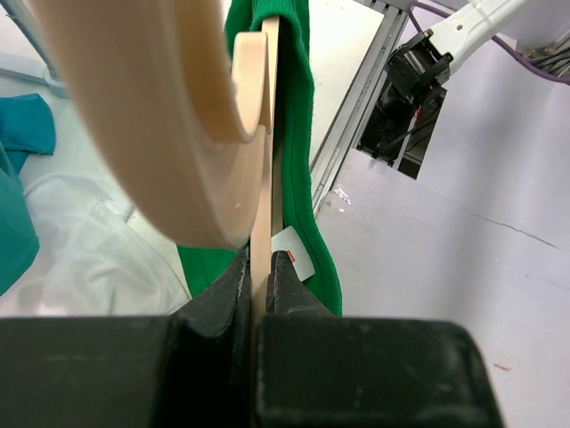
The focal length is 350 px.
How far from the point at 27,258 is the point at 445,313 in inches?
21.35

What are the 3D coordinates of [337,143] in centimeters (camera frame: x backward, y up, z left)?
(-59.7, 12.6, -10.0)

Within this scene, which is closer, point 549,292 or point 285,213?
point 285,213

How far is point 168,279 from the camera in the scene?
1.598ft

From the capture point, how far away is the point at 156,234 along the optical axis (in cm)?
51.2

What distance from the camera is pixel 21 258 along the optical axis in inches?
11.88

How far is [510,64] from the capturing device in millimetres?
694

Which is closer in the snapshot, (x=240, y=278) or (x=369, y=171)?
(x=240, y=278)

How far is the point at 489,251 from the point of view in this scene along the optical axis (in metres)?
0.57

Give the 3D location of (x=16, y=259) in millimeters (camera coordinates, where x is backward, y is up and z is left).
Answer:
(-295, -36, 223)

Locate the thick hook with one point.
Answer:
[161,116]

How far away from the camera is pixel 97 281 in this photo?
462mm

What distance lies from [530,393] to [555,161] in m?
0.41

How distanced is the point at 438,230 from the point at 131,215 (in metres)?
0.48

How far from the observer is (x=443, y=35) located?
475 mm

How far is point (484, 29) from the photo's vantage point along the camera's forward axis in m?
0.46

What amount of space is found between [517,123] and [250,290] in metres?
0.74

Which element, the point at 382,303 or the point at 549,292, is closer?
the point at 382,303
